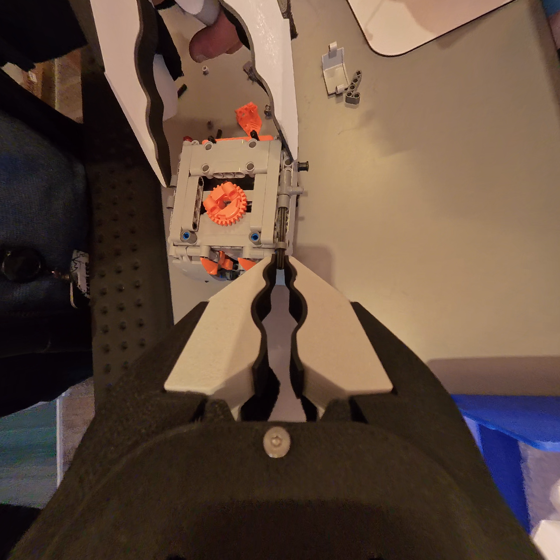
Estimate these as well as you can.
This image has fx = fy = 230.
What's the z-distance of the spot at pixel (194, 268) from the camera?
Answer: 0.175 m
Compare the depth of the spot at pixel (449, 73) and the spot at pixel (467, 363); which is closer to the camera?
Answer: the spot at pixel (467, 363)
Looking at this photo, what's the depth of the spot at pixel (89, 171)?
Answer: 0.299 m
Identify whichever of the spot at pixel (529, 290) and the spot at pixel (265, 268) lies farther from the camera.
Answer: the spot at pixel (529, 290)
how far apart the spot at pixel (449, 73) and the spot at pixel (529, 290)
Answer: 0.223 m
What's the camera's distance to the spot at pixel (276, 54)?
Answer: 0.125 m
